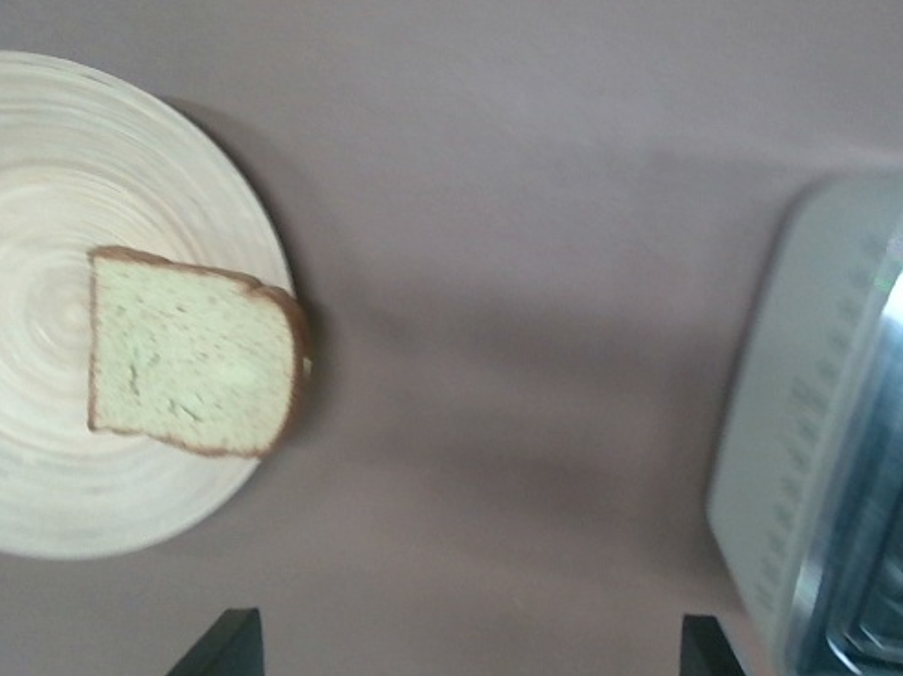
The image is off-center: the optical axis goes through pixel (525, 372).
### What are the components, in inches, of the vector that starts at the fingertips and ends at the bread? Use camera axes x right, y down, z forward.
(-7.5, -2.9, 10.8)

